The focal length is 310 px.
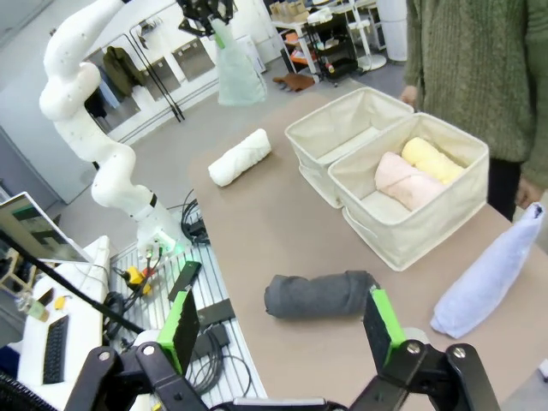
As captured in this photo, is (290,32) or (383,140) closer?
(383,140)

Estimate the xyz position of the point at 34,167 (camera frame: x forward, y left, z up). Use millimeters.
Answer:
(3748, 3710, 703)

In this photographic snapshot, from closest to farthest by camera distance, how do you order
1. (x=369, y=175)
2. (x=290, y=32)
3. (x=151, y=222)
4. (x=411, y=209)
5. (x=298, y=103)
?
(x=411, y=209)
(x=369, y=175)
(x=151, y=222)
(x=298, y=103)
(x=290, y=32)

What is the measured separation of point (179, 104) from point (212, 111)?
2.501 feet

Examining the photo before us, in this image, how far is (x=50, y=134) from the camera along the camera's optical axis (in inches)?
142.36

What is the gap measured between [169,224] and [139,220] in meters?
0.113

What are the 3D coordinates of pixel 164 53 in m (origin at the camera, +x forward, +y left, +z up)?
(3.700, 1.507, 2.189)

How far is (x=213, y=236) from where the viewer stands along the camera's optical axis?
0.839 meters

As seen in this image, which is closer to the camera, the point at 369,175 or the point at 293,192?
the point at 369,175

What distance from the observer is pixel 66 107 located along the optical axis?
654mm

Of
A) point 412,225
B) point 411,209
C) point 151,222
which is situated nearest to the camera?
point 412,225

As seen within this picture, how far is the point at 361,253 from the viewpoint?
2.057ft

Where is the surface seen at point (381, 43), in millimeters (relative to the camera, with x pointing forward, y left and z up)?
(3218, -1294, 2052)

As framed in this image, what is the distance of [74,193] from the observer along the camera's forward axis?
13.930 feet

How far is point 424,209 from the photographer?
1.572ft

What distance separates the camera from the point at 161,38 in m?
3.546

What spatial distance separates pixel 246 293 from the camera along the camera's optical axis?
673 millimetres

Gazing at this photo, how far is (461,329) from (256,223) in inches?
21.63

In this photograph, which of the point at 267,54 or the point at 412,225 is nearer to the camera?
the point at 412,225

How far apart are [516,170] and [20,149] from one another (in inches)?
211.63

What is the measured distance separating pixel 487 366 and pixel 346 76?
10.621 ft

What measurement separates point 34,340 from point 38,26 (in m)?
4.155

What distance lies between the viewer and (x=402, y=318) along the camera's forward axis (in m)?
0.503
